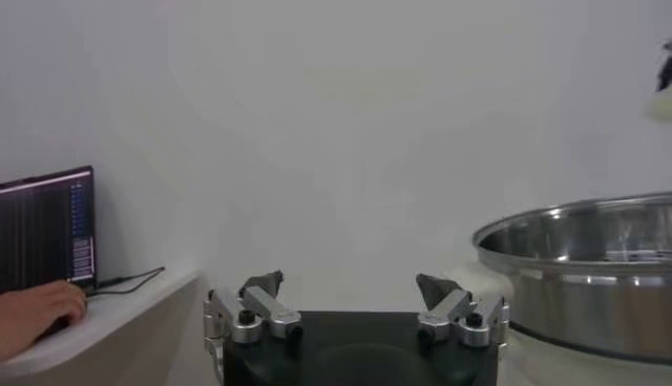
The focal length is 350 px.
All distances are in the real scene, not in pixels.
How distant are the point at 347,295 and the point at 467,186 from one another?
321 mm

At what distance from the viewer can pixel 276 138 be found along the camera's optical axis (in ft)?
2.232

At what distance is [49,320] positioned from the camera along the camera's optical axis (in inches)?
17.11

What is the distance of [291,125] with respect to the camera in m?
0.675

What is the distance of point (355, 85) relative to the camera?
65.7cm

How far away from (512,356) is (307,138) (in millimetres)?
488

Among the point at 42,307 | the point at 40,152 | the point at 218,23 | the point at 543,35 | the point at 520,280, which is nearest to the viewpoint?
the point at 520,280

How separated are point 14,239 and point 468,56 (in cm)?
94.7

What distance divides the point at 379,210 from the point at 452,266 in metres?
0.182

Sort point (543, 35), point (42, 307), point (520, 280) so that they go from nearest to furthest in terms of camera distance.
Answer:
point (520, 280), point (42, 307), point (543, 35)

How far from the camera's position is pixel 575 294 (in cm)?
27.4

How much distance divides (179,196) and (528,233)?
0.637 meters

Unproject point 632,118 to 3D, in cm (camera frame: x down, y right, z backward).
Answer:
(-13.7, 53.2, -61.7)

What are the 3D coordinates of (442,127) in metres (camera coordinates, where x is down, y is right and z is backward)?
(-0.126, 0.198, -0.652)

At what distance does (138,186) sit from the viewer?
0.709 metres

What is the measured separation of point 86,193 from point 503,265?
2.489 feet

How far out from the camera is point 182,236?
71.1cm

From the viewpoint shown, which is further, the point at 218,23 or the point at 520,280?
the point at 218,23

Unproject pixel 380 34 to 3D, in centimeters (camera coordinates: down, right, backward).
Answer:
(-29.8, 8.0, -64.0)

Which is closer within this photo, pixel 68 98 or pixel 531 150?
pixel 531 150

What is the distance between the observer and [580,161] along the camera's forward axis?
0.634 metres

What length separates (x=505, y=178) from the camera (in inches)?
25.68
